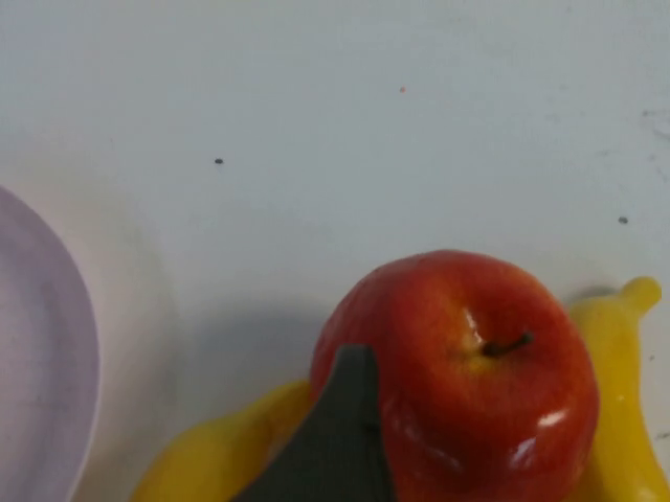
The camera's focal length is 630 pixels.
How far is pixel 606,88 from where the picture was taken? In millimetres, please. Around 316 millimetres.
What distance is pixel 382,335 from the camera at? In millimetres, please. Somewhere near 162 millimetres.
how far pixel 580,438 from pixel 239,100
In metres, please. About 0.202 metres, straight-line.
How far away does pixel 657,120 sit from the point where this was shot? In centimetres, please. About 31.0 centimetres from the camera.
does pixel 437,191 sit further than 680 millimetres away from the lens nope
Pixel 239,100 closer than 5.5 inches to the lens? nope
